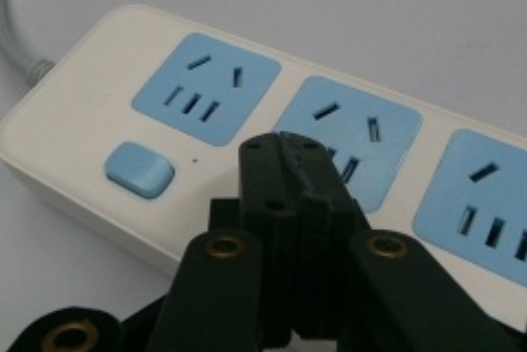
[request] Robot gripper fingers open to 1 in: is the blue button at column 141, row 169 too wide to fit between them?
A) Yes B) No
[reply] B
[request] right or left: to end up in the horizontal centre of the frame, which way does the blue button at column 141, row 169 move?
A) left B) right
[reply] B
